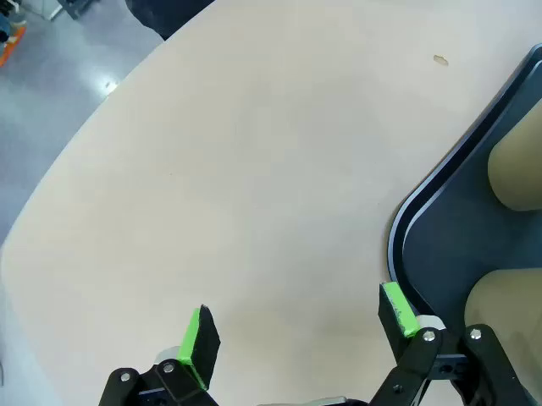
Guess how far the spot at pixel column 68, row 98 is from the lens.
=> The spot at pixel column 68, row 98 sits about 1472 mm away.
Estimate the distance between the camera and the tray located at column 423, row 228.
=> It's roughly 224 mm from the lens.
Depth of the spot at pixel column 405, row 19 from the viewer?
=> Around 252 mm.
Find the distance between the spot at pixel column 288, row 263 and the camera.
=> Estimated at 244 mm.
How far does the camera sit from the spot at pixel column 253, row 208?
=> The camera is 256 mm from the spot at pixel column 253, row 208.
